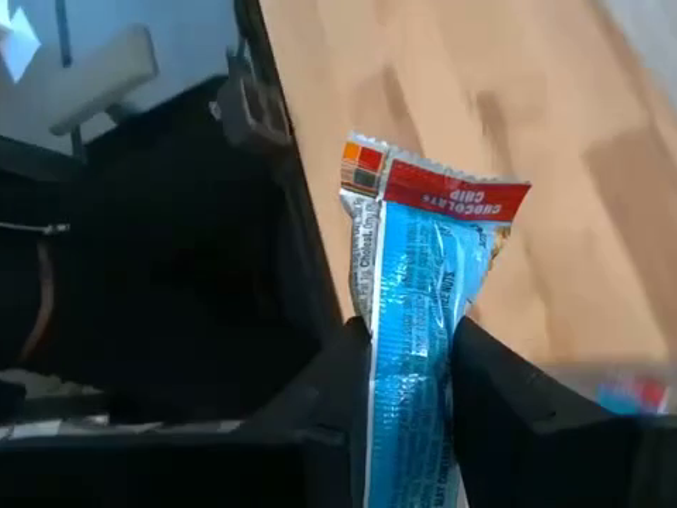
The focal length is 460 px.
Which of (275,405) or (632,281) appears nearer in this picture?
(275,405)

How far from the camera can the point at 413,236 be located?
95 mm

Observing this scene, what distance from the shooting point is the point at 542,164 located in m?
0.287

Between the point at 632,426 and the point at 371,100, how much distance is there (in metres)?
0.348

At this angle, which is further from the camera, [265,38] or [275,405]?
[265,38]

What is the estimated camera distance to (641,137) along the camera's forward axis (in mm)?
259

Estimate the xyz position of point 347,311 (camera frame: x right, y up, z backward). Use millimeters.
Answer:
(8, -44, -352)

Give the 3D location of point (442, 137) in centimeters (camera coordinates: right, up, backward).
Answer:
(7.4, 8.3, -32.5)

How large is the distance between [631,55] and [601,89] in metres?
0.024

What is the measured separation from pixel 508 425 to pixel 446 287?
3.6cm

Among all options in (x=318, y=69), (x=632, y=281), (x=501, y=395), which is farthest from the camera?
(x=318, y=69)

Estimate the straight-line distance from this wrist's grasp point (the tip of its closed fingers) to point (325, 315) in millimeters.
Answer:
258

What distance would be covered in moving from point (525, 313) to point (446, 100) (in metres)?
0.158

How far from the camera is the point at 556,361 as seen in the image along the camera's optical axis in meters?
0.271

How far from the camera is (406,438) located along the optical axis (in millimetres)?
85

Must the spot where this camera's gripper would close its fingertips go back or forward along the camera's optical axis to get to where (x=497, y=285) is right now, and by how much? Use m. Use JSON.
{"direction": "forward", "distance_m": 0.186}

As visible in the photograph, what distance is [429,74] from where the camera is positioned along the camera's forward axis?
13.17 inches

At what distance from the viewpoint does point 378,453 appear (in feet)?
0.274

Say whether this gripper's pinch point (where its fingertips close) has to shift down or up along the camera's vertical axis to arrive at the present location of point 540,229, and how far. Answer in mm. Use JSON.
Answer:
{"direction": "up", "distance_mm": 35}

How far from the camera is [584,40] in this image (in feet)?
0.916

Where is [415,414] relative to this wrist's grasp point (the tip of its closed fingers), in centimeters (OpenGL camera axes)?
(-0.1, -1.1, 2.3)

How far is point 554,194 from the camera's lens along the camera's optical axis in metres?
0.281

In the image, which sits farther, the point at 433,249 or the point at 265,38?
the point at 265,38

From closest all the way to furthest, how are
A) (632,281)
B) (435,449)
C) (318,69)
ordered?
(435,449), (632,281), (318,69)

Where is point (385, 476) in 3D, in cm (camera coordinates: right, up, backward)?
(0.9, -4.1, -8.4)

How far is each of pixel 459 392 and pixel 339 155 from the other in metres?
0.307
